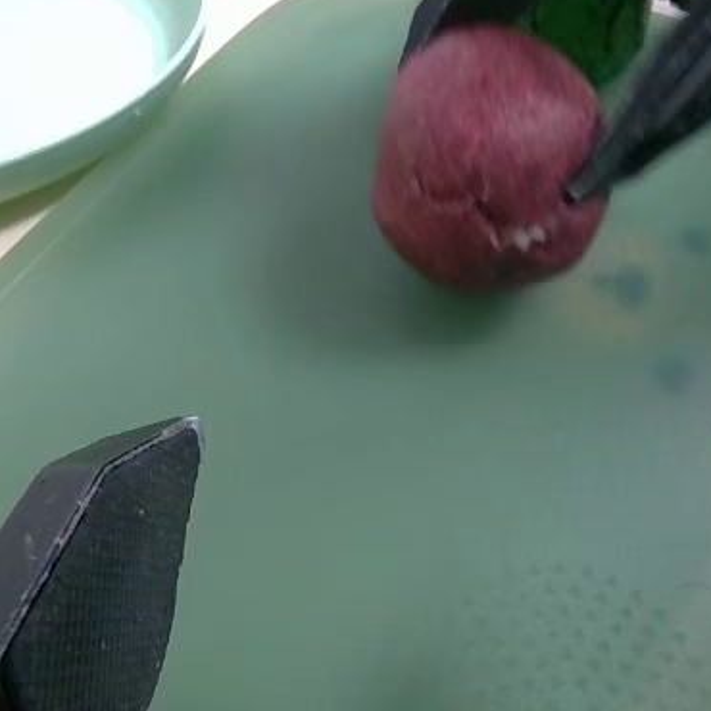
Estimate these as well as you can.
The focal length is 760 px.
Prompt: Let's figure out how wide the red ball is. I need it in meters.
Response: 0.047 m

